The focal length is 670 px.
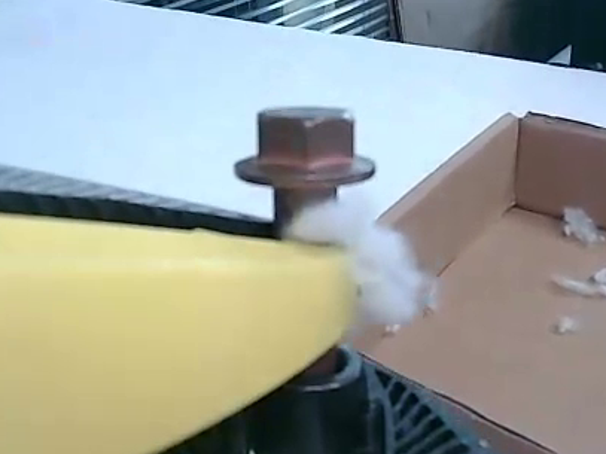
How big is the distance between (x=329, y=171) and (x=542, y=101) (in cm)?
35.3

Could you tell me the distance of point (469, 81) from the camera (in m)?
0.450

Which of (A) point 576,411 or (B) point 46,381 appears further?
(A) point 576,411

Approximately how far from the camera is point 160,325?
7.8cm

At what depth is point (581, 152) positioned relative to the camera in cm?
28.9

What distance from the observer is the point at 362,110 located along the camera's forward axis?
0.423m

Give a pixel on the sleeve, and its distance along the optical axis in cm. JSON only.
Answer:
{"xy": [305, 433], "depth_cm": 11.3}

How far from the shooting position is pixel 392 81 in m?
0.457

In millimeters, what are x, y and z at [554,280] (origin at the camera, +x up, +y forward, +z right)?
(-21, 265, 101)

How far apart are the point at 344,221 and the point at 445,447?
0.039 meters

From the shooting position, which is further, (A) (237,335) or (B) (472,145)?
(B) (472,145)

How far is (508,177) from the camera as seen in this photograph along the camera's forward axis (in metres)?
0.300

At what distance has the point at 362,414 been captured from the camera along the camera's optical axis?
4.62 inches

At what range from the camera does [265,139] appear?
0.109 metres

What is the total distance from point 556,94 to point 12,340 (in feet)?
1.375

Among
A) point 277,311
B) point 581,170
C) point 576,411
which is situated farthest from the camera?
point 581,170

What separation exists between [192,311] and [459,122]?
0.347 m

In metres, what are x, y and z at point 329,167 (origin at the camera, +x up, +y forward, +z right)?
(0.009, 0.106, 0.004)
